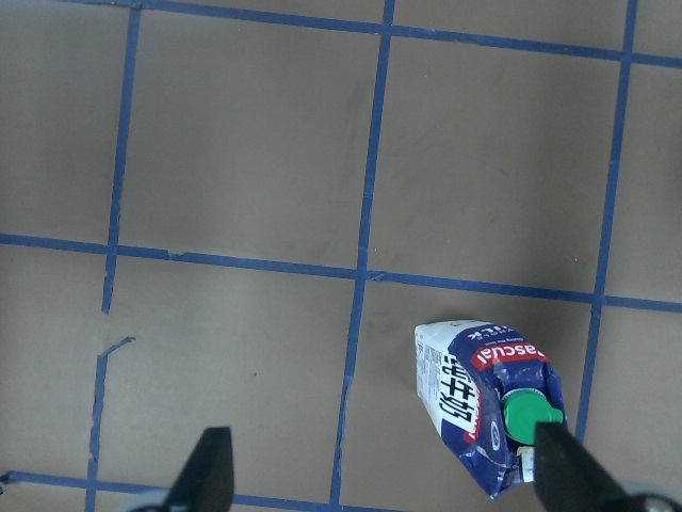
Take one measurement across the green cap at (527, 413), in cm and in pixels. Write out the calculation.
Physical span ≈ 3.0 cm
Edge pixels: (507, 430), (545, 400)
Apparent span = sqrt((545 - 507)^2 + (430 - 400)^2) = 48 px
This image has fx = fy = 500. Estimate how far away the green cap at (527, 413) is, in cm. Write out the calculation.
Distance from the camera = focal length * physical span / apparent span = 500 * 3.0 / 48 = 31.2 cm
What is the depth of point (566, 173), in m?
0.491
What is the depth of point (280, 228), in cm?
49.1
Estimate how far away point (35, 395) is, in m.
0.498
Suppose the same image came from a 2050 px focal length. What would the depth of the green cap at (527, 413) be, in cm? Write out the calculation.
Distance from the camera = focal length * physical span / apparent span = 2050 * 3.0 / 48 = 128.1 cm
